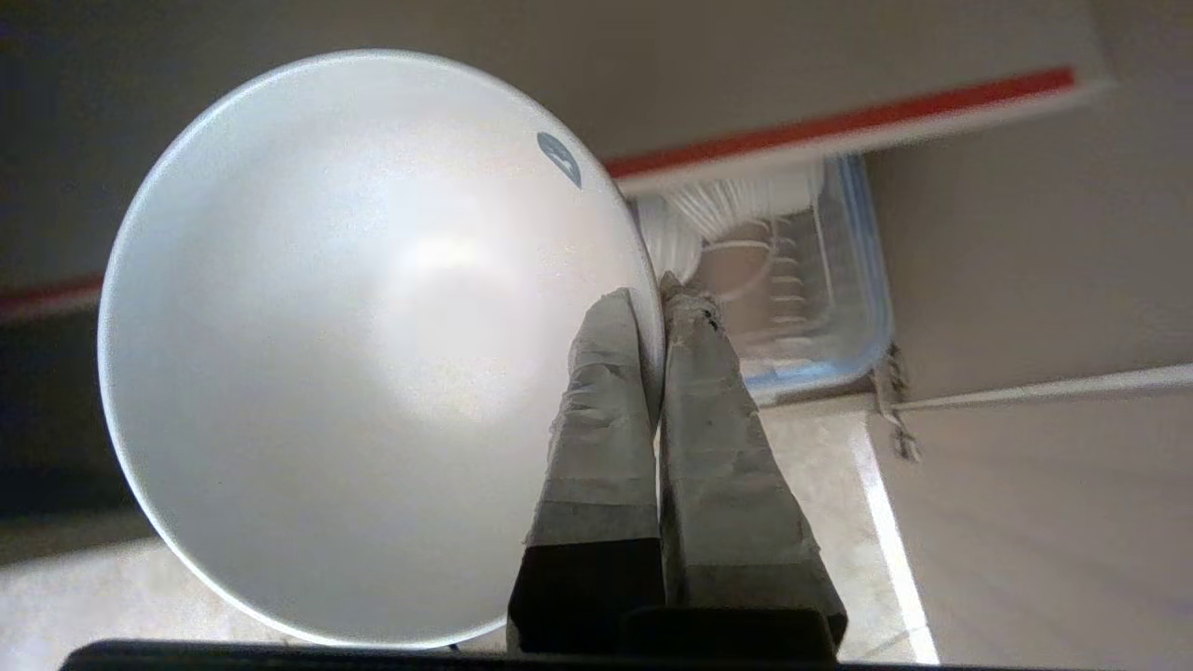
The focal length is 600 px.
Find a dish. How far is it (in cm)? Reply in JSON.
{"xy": [354, 345], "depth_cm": 16.1}
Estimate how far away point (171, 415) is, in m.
0.131
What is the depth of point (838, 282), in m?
0.419
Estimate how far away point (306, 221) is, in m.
0.146
